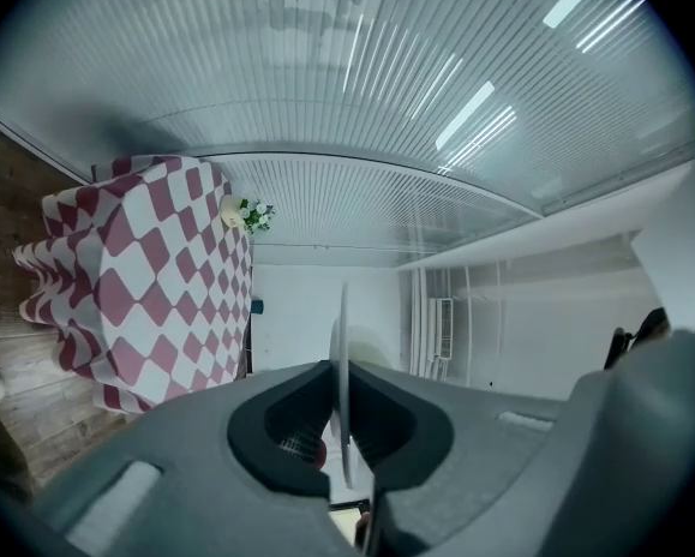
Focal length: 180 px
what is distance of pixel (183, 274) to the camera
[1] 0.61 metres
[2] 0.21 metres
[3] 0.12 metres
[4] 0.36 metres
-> 4
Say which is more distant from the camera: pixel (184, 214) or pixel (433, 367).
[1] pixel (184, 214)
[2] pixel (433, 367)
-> 2
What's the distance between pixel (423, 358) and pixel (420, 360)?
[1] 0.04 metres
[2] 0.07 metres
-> 2
